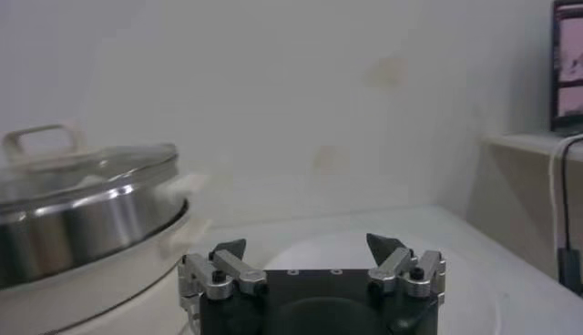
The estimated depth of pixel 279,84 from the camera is 0.653 metres.
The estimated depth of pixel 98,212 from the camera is 0.286 metres.
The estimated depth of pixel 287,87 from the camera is 0.655 metres.
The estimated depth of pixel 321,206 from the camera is 0.721 metres.
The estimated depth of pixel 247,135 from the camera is 0.675 metres.
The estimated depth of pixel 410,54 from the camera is 0.651 metres.
